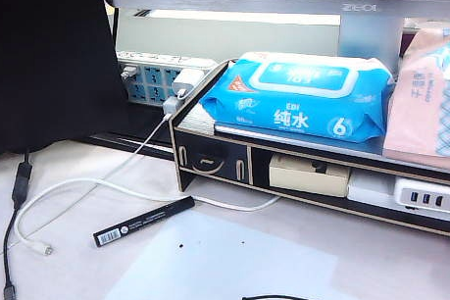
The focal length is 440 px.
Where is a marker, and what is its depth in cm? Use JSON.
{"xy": [111, 234], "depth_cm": 55.9}
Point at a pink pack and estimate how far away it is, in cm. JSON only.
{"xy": [437, 127], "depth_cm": 41.9}
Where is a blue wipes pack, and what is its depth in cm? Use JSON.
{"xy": [316, 95], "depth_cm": 48.9}
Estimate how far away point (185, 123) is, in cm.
57.3
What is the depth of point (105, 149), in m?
0.75
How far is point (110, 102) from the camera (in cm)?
66.9
